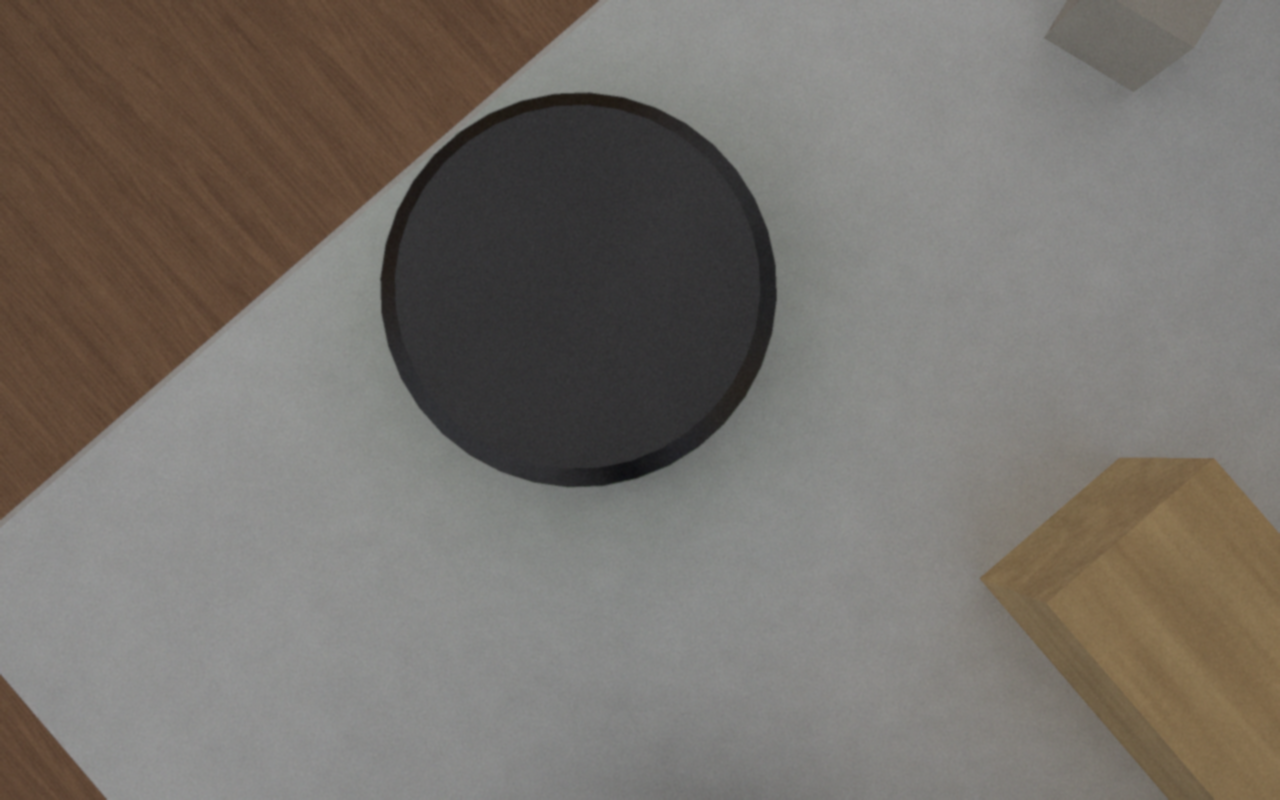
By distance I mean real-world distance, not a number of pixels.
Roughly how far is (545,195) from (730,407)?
0.059 meters

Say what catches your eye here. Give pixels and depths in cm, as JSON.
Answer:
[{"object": "can", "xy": [578, 289], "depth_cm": 25.2}]

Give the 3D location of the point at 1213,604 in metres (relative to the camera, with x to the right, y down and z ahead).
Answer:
(0.113, 0.040, 0.237)

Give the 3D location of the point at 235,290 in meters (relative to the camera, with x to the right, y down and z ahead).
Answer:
(-0.370, -0.100, 1.097)

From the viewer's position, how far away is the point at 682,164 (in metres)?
0.253

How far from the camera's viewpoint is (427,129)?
3.620 feet

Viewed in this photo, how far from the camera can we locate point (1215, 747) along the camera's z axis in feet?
0.774

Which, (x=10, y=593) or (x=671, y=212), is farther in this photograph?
(x=10, y=593)

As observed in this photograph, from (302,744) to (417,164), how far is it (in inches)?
5.54

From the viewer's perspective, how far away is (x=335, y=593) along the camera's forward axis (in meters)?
0.284

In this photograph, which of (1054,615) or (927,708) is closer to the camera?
(1054,615)

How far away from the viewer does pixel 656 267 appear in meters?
0.252

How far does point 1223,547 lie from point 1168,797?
0.077 metres

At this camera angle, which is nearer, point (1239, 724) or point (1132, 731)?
point (1239, 724)

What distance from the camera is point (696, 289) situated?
9.93 inches

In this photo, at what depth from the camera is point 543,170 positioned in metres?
0.253

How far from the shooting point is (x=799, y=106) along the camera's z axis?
289 mm

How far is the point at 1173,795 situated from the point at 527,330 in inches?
7.07
